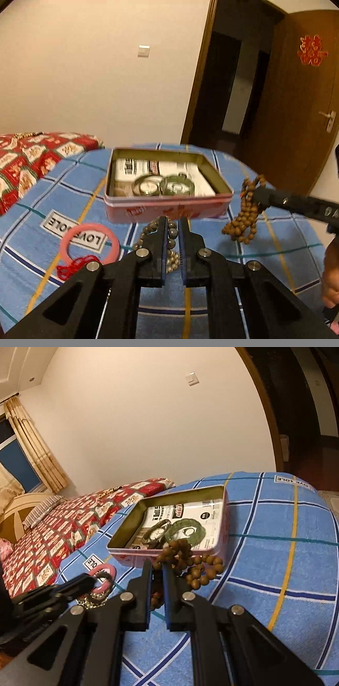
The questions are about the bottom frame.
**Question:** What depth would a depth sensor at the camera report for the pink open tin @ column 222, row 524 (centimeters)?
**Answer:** 20.7 centimeters.

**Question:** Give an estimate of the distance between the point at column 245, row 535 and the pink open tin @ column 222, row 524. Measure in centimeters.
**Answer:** 4.7 centimeters.

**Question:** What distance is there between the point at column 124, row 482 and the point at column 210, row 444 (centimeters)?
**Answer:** 125.1 centimeters.

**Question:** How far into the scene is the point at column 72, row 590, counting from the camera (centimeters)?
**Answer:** 13.3 centimeters.

